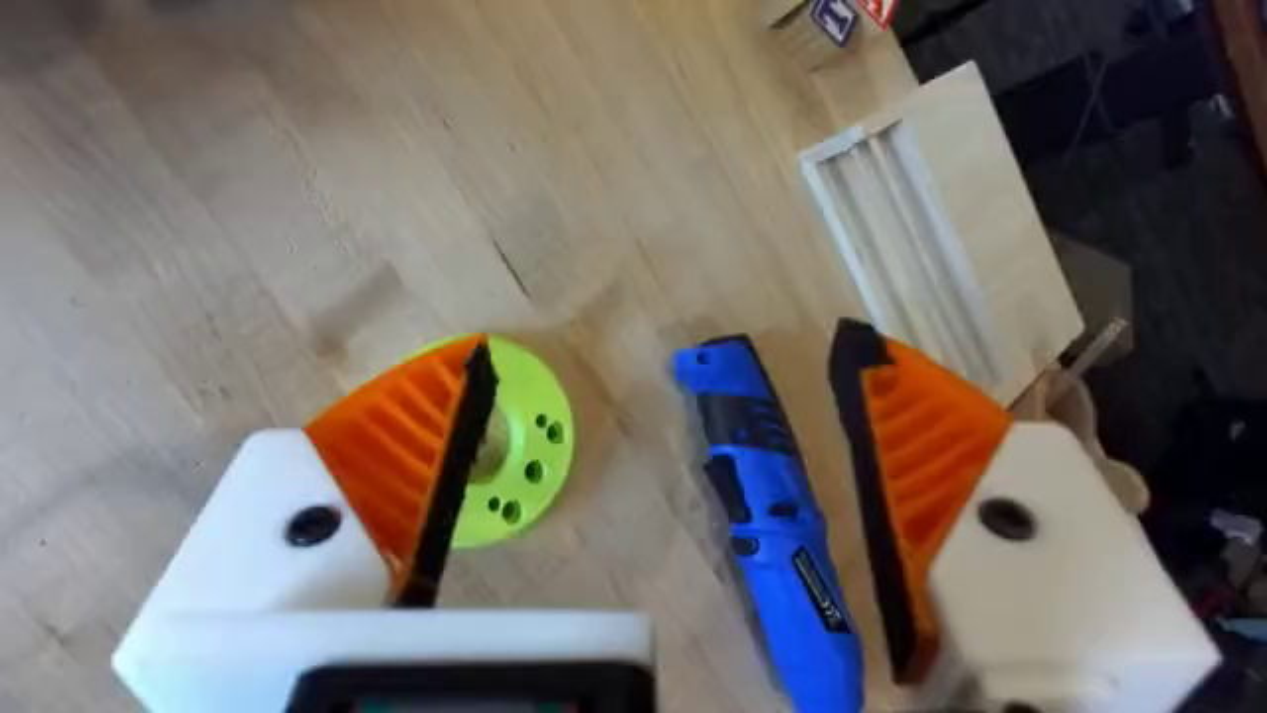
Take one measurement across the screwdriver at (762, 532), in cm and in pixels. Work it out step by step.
True size ≈ 4.4 cm
Edges: (731, 543), (821, 514)
Apparent size = √((821 - 731)² + (543 - 514)²) = 95 px
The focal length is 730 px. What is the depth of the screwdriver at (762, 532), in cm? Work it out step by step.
Distance = focal length × true size / apparent size = 730 × 4.4 / 95 = 33.8 cm
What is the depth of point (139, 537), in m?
0.254
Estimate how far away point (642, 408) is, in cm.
35.6
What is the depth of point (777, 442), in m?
0.339
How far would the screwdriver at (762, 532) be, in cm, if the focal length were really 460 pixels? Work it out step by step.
Distance = focal length × true size / apparent size = 460 × 4.4 / 95 = 21.3 cm
